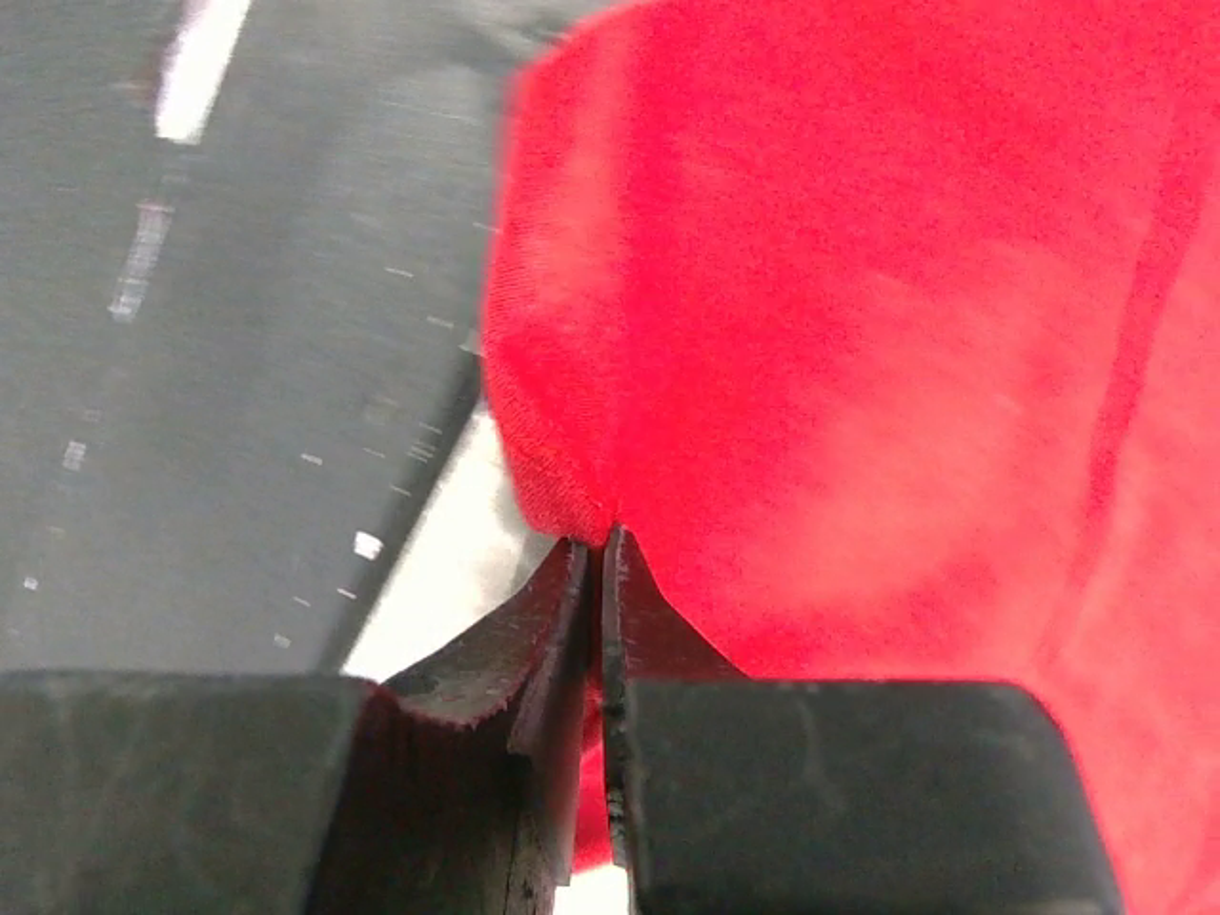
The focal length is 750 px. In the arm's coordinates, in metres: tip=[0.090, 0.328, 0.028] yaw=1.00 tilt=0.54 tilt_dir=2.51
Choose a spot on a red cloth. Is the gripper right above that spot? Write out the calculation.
Red cloth: pixel (853, 300)
Where the gripper would land: (598, 522)
Error right in the picture: about 0.050 m
Error up in the picture: about 0.048 m
Picture right, in the arm's axes = (cos(yaw), sin(yaw)) = (cos(1.00), sin(1.00)) = (0.540, 0.841)
Picture up, in the arm's axes = (-sin(yaw), cos(yaw)) = (-0.841, 0.540)
Move = error right * picture right + error up * picture up = 0.050 * (0.540, 0.841) + 0.048 * (-0.841, 0.540) = (-0.013, 0.068) m
Target = tip + move = (0.090, 0.328) + (-0.013, 0.068) = (0.077, 0.396) m
Length of the move = sqrt((-0.013)^2 + 0.068^2) = 0.069 m
Lined up (within 0.02 m)? 0.069 >= 0.02, so no
